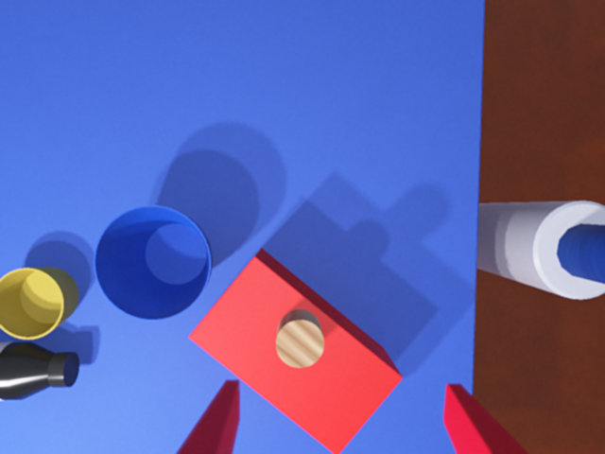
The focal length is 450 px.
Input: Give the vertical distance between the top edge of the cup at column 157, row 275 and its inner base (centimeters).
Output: 7.1 cm
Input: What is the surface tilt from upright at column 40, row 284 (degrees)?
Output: 90 degrees
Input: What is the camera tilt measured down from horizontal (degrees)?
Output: 87 degrees
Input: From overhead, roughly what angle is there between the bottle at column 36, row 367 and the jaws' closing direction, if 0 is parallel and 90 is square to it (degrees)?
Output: 1 degree
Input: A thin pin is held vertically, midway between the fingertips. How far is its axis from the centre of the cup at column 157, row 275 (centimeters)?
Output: 12.1 cm
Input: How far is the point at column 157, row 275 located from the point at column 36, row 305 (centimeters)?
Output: 11.4 cm
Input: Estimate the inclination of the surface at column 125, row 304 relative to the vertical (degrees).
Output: 7 degrees
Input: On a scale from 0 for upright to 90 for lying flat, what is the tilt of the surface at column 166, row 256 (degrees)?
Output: 90 degrees
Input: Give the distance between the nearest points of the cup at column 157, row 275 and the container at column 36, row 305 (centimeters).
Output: 5.3 cm
